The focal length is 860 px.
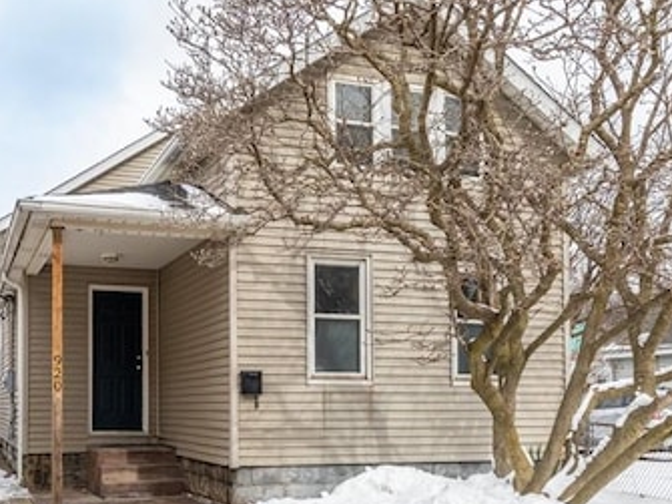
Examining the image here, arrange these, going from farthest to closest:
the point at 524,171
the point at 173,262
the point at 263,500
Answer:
the point at 173,262 → the point at 263,500 → the point at 524,171

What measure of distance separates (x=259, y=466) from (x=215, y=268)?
7.28 feet

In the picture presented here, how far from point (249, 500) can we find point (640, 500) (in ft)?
12.8

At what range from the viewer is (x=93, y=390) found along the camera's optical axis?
433 inches

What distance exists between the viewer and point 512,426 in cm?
726

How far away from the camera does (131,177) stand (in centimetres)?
1241

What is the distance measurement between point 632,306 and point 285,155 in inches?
159

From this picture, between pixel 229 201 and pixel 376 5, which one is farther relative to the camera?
pixel 229 201

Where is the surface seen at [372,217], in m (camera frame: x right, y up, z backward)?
(0.30, 0.28, -7.37)

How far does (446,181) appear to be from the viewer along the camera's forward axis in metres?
6.74

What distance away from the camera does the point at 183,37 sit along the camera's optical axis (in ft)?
23.9

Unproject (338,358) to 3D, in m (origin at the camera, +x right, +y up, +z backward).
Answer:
(0.02, -1.19, -9.55)

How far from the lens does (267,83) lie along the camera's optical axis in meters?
7.72

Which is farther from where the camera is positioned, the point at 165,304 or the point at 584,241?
the point at 165,304

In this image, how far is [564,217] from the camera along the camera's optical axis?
21.8 feet

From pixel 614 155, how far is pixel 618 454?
7.70 feet

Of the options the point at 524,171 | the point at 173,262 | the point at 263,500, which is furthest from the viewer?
the point at 173,262

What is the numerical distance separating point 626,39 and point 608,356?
55.9ft

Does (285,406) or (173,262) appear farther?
(173,262)

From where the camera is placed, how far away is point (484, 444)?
10.0 metres

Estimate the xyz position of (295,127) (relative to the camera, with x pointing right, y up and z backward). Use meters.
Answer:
(-0.45, 1.36, -9.55)

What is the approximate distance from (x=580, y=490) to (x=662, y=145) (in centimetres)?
293

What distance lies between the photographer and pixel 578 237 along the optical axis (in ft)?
21.5
